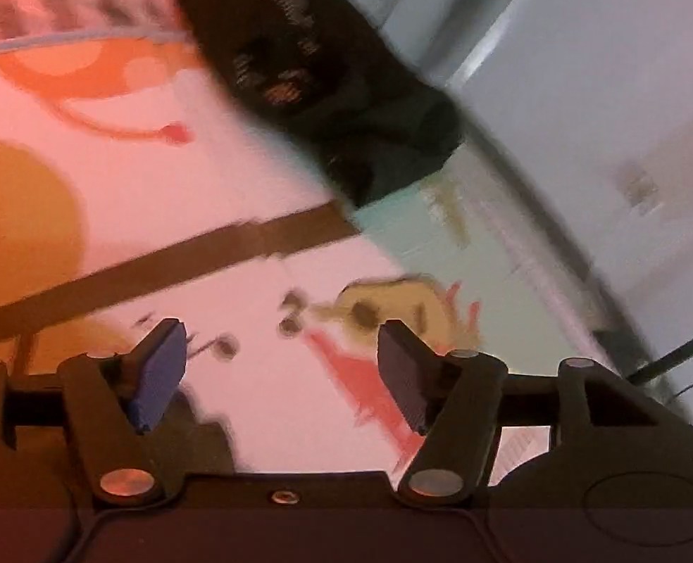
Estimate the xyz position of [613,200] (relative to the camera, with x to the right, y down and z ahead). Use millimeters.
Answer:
(682, -185, 1210)

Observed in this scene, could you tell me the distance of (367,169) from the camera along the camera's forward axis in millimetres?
384

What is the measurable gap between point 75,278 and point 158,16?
0.271 meters

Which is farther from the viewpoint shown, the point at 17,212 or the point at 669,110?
the point at 669,110

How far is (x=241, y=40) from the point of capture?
0.386 metres

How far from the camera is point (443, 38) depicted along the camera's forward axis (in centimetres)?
106.2

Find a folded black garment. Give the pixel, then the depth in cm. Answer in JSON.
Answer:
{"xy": [324, 84], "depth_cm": 39.9}

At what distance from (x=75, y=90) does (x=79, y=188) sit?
83mm

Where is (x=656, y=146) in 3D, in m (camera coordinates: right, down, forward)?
(0.753, -0.296, 1.079)

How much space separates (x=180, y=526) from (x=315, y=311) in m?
0.287

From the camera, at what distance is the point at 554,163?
50.87 inches

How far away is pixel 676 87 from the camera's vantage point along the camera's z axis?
3.238 ft

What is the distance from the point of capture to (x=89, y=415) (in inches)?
2.88

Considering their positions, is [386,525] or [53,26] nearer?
[386,525]

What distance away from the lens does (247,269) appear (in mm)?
316

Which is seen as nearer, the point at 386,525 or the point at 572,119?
the point at 386,525

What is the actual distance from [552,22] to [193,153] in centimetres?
116.6

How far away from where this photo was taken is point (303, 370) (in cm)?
31.4
